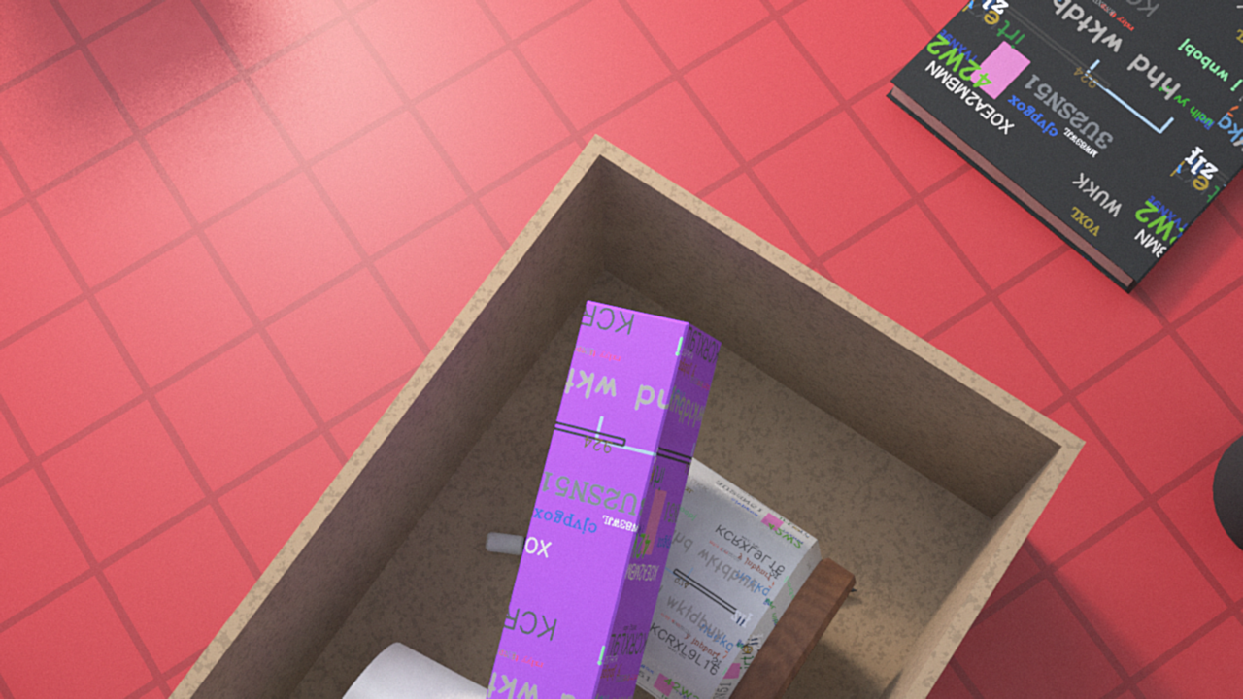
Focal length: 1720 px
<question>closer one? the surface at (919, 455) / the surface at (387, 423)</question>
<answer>The surface at (387, 423).</answer>
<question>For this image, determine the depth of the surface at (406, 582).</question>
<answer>About 681 mm.</answer>
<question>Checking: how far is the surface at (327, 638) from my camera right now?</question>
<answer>About 668 mm.</answer>
